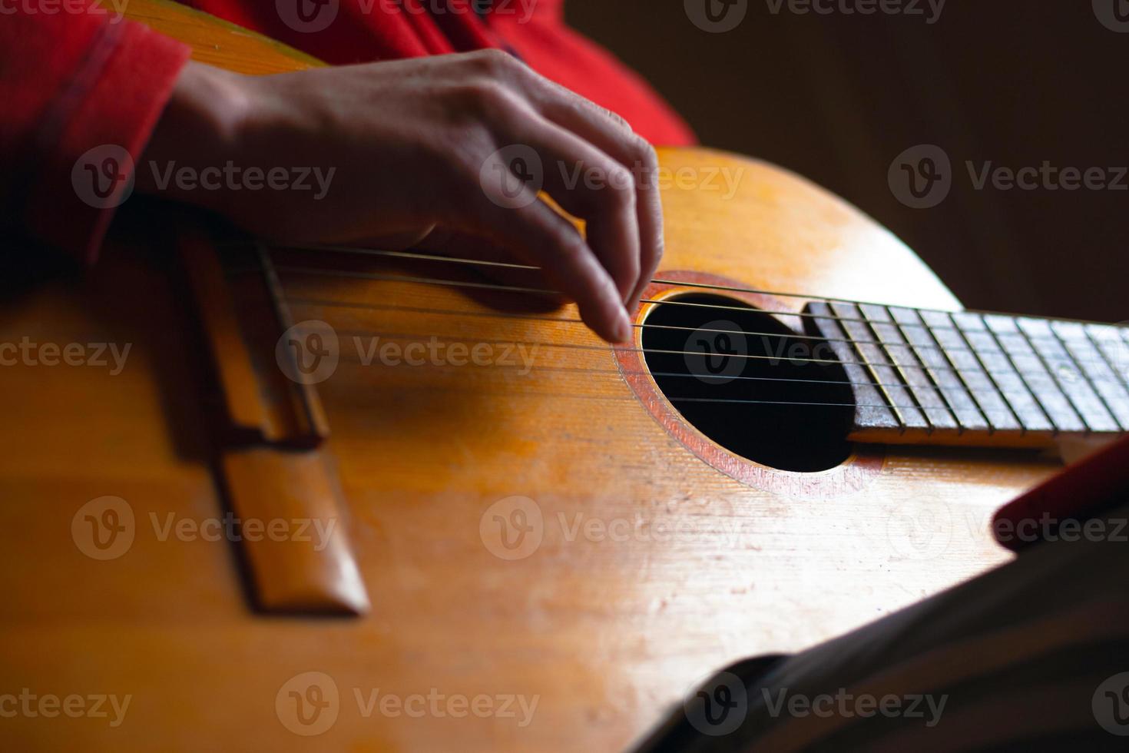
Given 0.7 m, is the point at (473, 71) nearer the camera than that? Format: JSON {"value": true}
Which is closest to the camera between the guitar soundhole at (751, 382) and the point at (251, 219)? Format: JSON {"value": "point at (251, 219)"}
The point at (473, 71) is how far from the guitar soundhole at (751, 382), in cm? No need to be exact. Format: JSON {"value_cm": 16}
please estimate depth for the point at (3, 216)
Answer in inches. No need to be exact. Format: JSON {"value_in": 11}
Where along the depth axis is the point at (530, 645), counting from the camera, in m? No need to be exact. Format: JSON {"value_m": 0.28}
